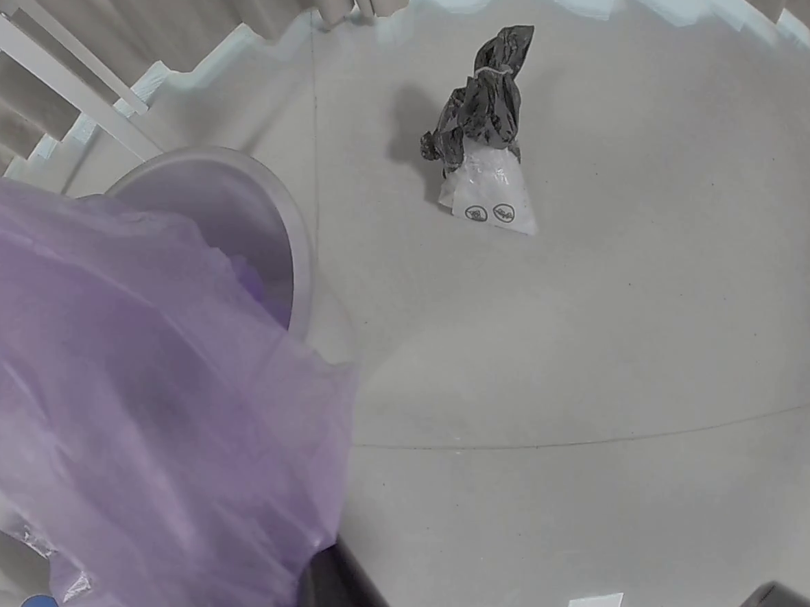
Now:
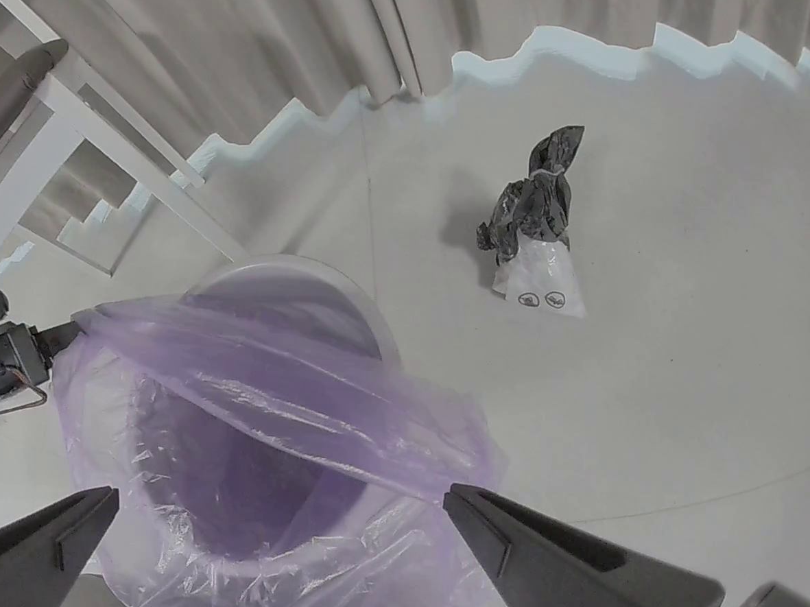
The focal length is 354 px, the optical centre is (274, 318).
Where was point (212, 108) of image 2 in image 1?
[150, 29]
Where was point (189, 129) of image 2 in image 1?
[131, 55]
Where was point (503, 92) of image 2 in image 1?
[460, 15]
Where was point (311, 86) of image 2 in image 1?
[257, 7]
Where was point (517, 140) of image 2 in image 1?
[472, 60]
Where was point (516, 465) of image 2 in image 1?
[461, 386]
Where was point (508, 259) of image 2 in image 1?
[454, 169]
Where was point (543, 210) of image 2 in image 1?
[487, 109]
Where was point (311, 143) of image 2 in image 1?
[258, 66]
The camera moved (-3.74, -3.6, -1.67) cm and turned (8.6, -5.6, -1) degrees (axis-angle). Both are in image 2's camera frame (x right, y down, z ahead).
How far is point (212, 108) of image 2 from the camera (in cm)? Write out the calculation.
Same point in image 1: (150, 29)
Lens distortion: too large to triangulate
Depth ≈ 64.6 cm
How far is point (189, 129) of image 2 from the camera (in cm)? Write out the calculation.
Same point in image 1: (131, 55)
Lens distortion: too large to triangulate
Depth ≈ 78.1 cm
